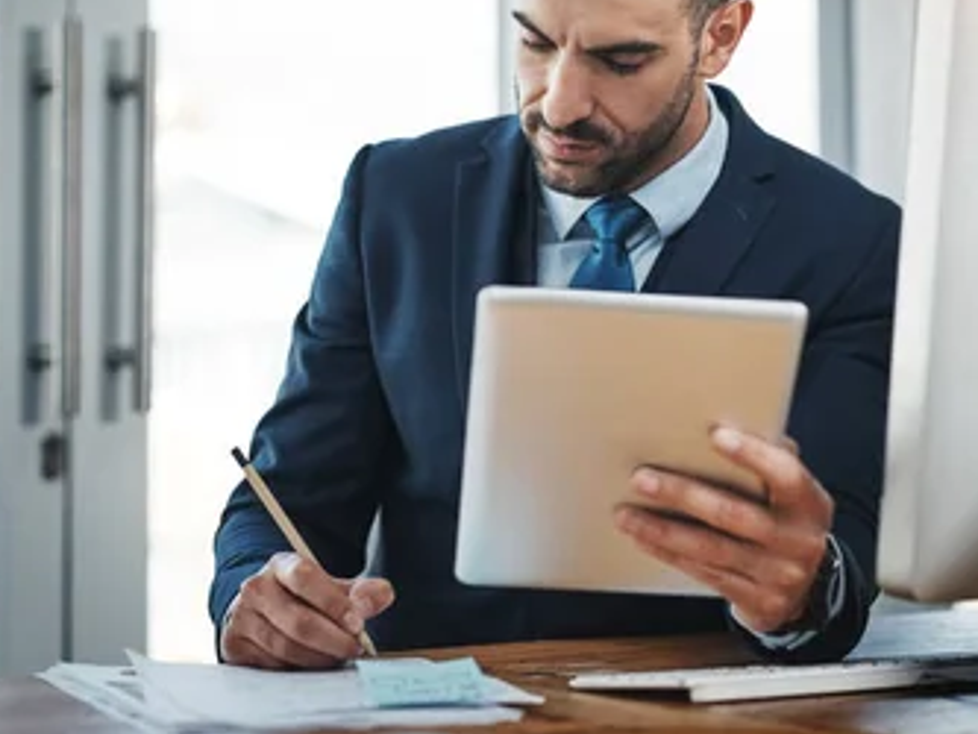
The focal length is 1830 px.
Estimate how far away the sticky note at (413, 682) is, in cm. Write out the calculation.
Edge pixels: (358, 681), (487, 677)
Actual size ≈ 8.3 cm
Size in pixels = sqrt((487 - 358)^2 + (681 - 677)^2) = 129 px
Distance from the camera = focal length * actual size / size in pixels = 1830 * 8.3 / 129 = 117.7 cm
